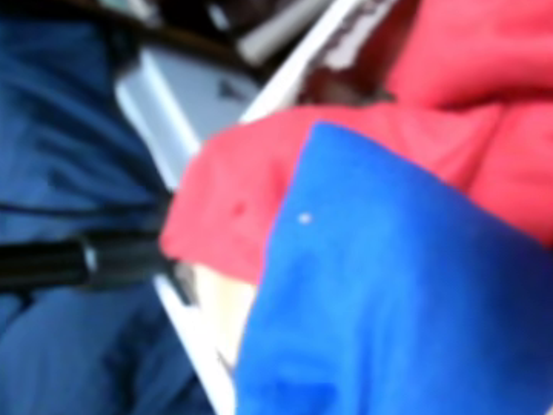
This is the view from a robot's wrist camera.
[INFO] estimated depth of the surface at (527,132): 13.9 centimeters
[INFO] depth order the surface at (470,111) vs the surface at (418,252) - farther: The surface at (470,111)
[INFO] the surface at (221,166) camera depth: 17.4 centimeters
